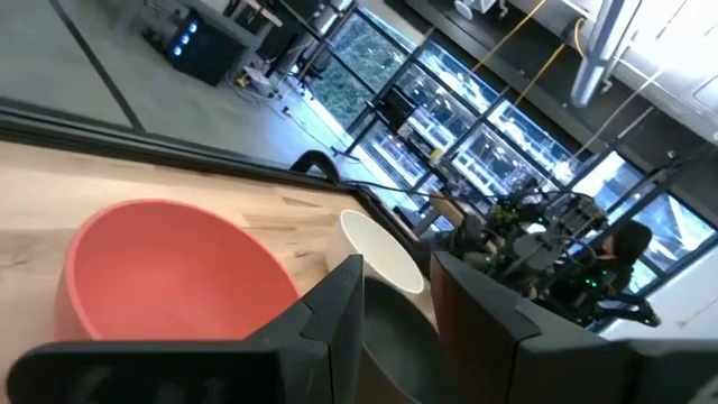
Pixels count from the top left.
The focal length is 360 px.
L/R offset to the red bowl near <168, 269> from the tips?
6.0 inches to the left
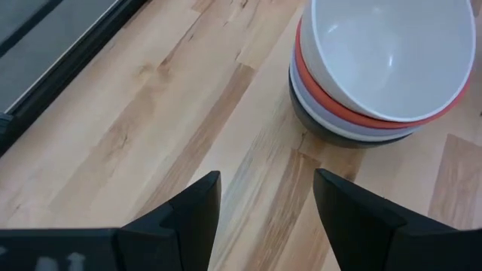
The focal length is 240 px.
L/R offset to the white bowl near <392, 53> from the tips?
5.4 inches to the right
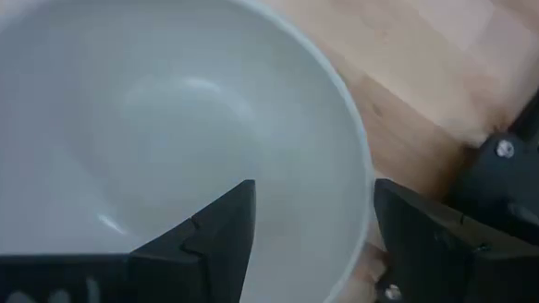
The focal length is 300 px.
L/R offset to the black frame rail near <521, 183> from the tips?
4.9 inches to the right
